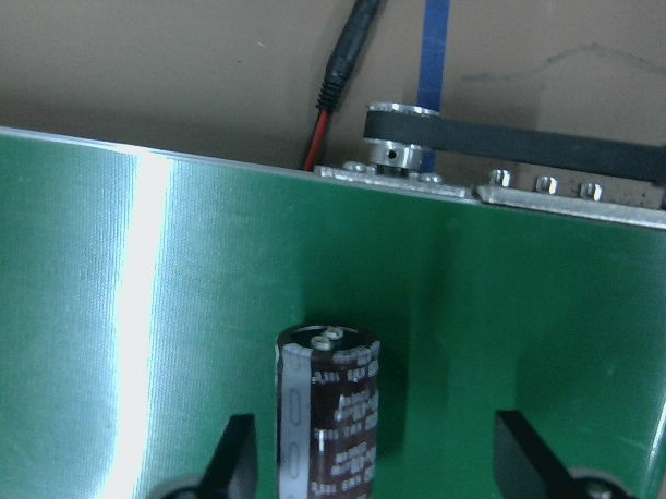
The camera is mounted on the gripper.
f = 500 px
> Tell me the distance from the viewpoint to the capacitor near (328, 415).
14 centimeters.
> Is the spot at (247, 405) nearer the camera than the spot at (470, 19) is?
Yes.
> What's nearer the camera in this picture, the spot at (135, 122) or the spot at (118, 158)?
The spot at (118, 158).
